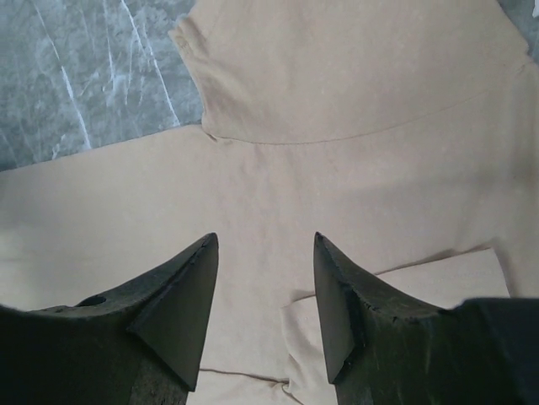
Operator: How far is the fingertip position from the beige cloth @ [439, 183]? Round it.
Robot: Right now, the beige cloth @ [439, 183] is 14 cm from the gripper tips.
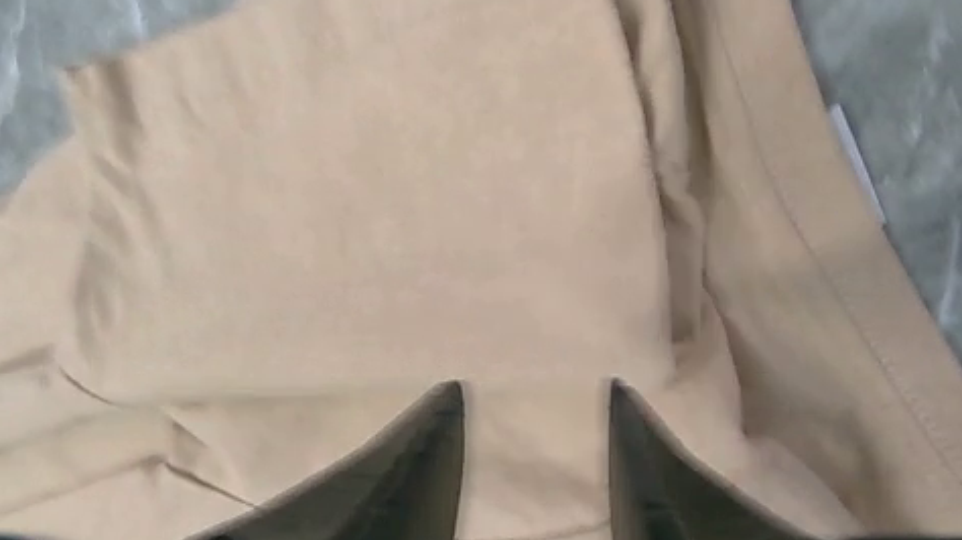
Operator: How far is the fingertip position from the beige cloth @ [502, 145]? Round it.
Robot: Right now, the beige cloth @ [502, 145] is 9 cm from the gripper tips.
